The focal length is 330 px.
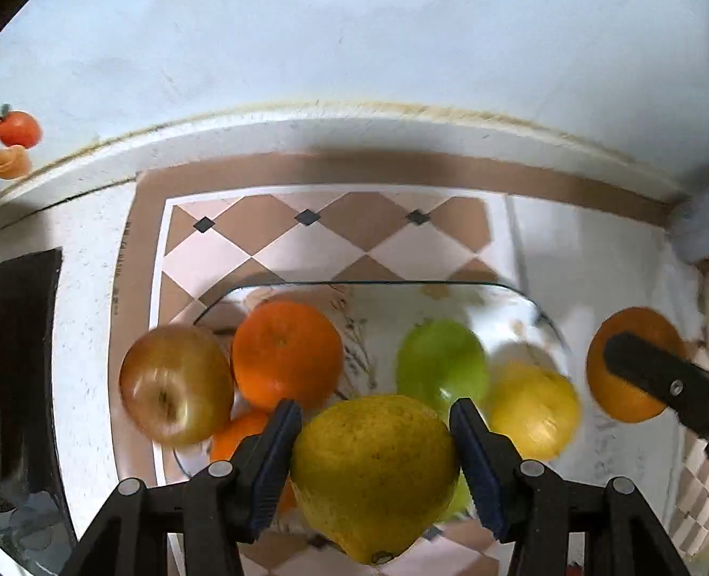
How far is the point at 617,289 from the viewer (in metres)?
0.25

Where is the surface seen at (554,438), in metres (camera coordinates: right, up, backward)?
(0.118, -0.087, -0.152)

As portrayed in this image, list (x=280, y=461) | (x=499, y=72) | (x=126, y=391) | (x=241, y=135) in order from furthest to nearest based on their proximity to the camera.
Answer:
(x=241, y=135)
(x=499, y=72)
(x=126, y=391)
(x=280, y=461)

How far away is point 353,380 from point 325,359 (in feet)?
0.15

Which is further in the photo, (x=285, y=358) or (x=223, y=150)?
(x=223, y=150)

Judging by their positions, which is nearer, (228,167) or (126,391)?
(126,391)

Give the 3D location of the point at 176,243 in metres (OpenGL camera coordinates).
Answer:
(-0.143, 0.038, -0.235)

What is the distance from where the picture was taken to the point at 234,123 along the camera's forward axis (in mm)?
224

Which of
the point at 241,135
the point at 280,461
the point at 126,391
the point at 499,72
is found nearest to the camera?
the point at 280,461

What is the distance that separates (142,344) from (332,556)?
203mm

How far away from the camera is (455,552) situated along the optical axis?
190mm

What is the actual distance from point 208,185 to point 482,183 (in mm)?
233

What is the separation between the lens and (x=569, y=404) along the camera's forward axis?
0.519 ft

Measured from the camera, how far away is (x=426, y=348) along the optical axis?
173mm

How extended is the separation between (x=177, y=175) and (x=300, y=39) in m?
0.16

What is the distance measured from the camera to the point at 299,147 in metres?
0.26

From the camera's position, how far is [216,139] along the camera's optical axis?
0.771 feet

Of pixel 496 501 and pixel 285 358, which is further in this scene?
pixel 285 358

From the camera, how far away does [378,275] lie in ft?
0.77

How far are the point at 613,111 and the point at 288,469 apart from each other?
36.3cm

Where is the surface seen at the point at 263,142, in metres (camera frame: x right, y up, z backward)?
(-0.077, 0.123, -0.250)

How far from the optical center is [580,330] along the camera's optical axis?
0.772 ft

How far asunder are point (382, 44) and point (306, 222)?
0.469 ft
